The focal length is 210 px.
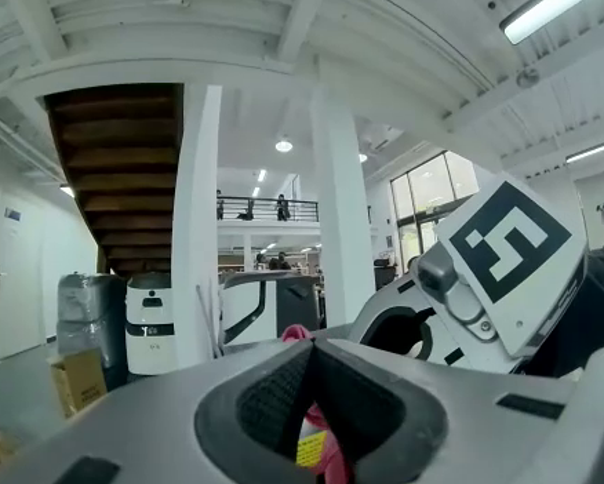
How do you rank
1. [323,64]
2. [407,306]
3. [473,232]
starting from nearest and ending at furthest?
[473,232], [407,306], [323,64]

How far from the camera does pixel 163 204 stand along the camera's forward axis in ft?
6.614

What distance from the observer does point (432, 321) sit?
0.432ft

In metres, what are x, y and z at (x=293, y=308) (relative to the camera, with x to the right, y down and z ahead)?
(-0.065, 0.471, 1.445)

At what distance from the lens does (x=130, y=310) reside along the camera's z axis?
141.5cm

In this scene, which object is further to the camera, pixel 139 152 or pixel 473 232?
pixel 139 152

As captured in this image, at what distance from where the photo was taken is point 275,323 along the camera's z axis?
1.394m

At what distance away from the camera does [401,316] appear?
15.2 centimetres

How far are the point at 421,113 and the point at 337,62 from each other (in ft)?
3.325

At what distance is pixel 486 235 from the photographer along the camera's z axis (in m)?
0.099

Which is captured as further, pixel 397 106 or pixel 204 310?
pixel 397 106

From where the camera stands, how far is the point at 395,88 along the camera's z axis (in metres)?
1.574

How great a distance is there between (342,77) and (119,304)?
291.0cm

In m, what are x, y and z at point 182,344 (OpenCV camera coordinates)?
(-0.642, 0.551, 0.982)

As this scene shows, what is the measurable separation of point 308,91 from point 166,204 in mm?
1809

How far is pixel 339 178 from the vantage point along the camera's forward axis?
117.6 cm

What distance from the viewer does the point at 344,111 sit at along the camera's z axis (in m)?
1.283

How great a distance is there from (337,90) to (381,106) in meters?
0.498

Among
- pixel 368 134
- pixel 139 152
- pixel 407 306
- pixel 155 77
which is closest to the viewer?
pixel 407 306

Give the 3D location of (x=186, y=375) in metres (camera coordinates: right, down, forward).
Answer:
(-0.044, 0.052, 0.067)

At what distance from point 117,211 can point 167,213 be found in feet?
1.915

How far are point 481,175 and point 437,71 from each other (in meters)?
4.371
